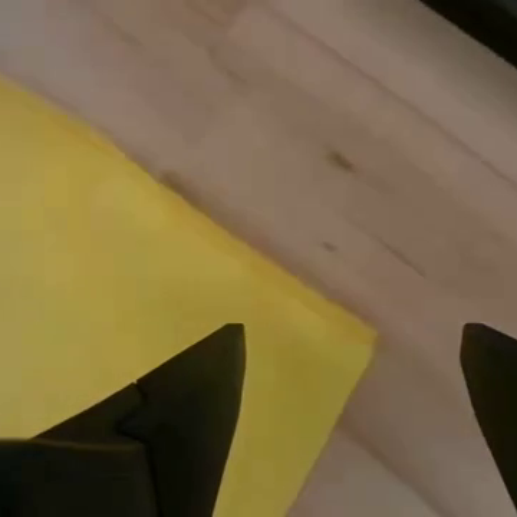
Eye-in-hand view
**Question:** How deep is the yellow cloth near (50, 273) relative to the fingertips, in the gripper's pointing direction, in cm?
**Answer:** Around 5.7cm forward.

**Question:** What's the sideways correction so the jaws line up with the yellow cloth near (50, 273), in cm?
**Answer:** Roughly 10.5cm left.

